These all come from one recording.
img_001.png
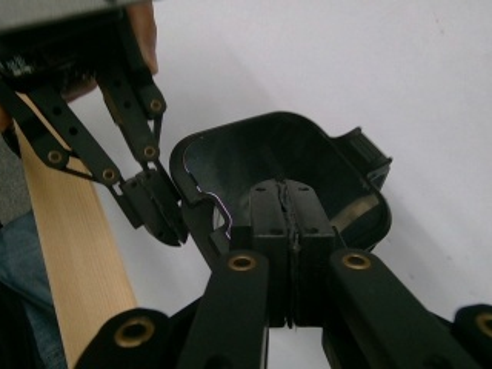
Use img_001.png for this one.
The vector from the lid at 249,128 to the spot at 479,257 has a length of 16.5 cm.
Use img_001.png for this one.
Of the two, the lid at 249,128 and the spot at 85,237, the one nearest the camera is the lid at 249,128.
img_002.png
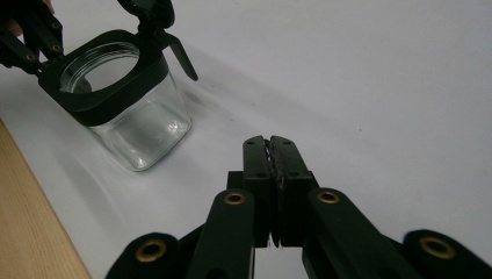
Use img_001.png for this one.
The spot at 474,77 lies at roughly 25.9 cm from the camera.
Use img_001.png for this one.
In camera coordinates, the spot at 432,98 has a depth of 25.5 cm.
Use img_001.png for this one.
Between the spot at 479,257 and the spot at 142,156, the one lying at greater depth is the spot at 479,257.
